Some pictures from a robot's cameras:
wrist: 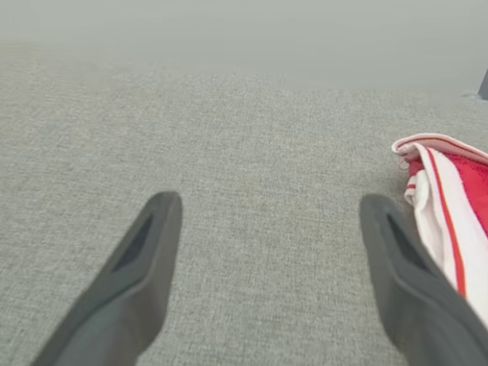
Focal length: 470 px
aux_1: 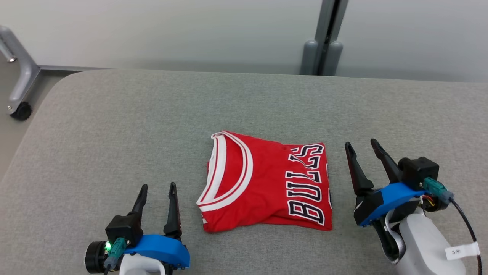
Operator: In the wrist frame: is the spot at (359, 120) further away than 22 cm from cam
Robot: yes
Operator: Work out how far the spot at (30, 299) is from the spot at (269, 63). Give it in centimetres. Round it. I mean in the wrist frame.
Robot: 57
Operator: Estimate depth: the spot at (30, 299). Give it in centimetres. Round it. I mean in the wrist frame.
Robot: 19
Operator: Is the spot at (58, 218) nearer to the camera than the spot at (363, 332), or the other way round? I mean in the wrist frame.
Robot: spot at (363, 332)
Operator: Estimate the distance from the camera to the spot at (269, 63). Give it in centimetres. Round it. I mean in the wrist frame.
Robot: 70
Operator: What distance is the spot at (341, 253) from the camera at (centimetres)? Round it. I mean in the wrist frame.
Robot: 22
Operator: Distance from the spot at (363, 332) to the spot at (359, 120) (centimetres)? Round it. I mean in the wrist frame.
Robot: 18
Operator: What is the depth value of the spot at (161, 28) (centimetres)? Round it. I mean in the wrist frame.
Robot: 70
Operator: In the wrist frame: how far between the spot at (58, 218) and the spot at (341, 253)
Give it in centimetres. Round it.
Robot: 13
